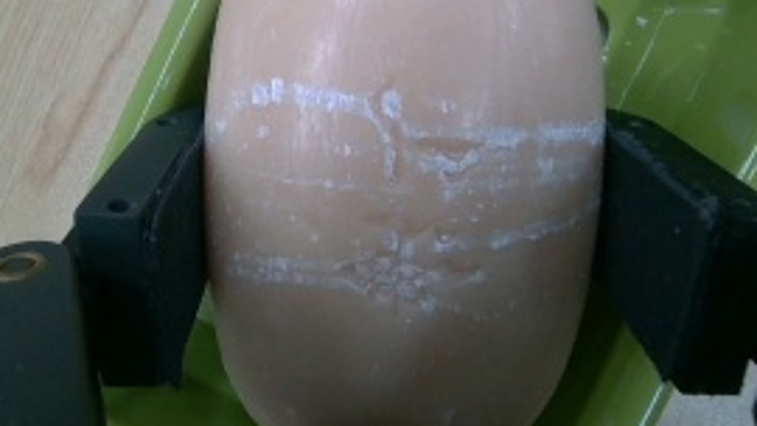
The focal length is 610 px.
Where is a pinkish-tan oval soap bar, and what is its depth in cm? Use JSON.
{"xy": [405, 99], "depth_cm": 6.7}
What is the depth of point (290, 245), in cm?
7.0
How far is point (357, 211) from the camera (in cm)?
6.9
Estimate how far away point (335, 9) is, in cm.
6.8
